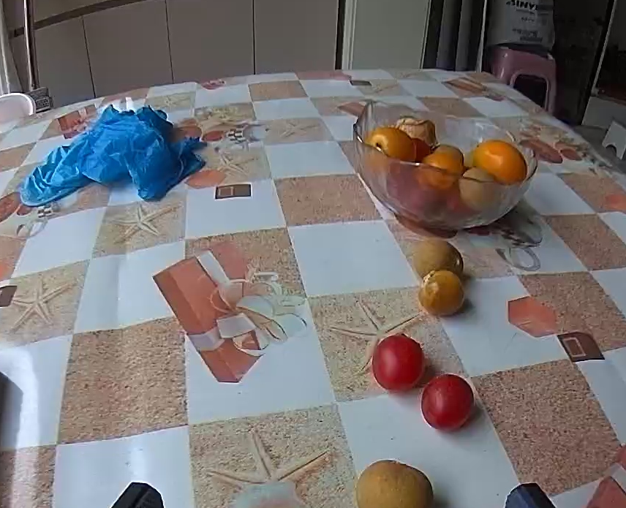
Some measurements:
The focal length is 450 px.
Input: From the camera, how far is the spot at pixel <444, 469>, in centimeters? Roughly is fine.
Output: About 16 cm from the camera.
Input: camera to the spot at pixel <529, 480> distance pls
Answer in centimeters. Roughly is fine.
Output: I'd estimate 15 cm.
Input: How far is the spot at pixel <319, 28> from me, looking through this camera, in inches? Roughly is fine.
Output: Looks like 58 in.
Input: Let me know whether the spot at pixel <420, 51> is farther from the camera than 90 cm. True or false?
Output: true
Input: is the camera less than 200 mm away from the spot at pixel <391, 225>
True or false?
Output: false
